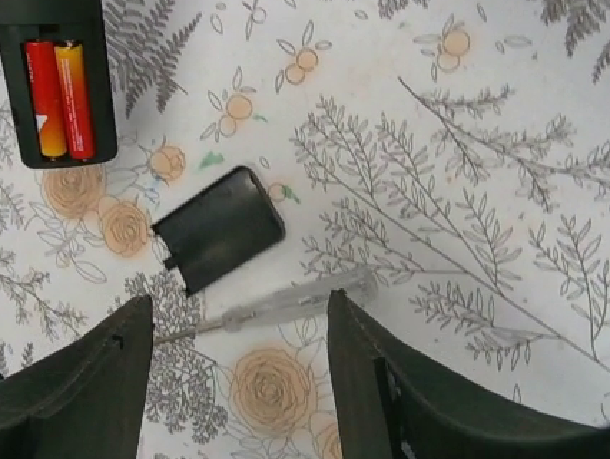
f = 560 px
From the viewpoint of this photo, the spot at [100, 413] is 9.0 cm away.
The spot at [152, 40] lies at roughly 26.8 cm from the camera.
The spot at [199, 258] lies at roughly 25.4 cm from the camera.
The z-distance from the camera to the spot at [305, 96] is 24.5 cm.
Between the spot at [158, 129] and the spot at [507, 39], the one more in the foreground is the spot at [507, 39].
